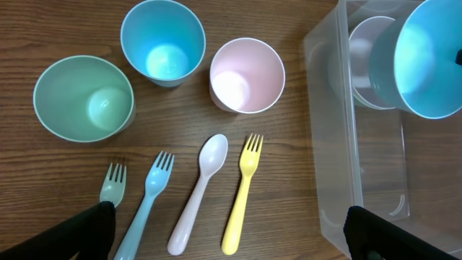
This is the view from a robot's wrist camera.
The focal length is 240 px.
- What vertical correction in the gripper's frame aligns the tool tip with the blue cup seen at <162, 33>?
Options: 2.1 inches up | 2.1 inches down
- 2.1 inches up
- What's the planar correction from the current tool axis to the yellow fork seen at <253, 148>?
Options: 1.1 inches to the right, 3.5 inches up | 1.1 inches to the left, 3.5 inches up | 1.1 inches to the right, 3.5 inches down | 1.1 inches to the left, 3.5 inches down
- 1.1 inches to the right, 3.5 inches down
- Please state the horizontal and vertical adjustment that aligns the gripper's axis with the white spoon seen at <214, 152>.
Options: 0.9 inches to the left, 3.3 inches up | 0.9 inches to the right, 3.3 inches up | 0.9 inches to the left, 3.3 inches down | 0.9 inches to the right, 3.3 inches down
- 0.9 inches to the left, 3.3 inches down
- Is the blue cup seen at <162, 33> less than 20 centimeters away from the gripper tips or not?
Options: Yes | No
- No
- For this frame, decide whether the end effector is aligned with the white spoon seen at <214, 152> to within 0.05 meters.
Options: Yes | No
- No
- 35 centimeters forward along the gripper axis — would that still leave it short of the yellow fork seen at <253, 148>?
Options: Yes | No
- No
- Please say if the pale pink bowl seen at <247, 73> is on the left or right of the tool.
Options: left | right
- right
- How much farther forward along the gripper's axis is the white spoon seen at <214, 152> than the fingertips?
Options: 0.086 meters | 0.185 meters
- 0.185 meters
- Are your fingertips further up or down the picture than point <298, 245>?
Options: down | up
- up
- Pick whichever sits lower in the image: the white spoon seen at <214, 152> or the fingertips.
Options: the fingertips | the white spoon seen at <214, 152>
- the fingertips
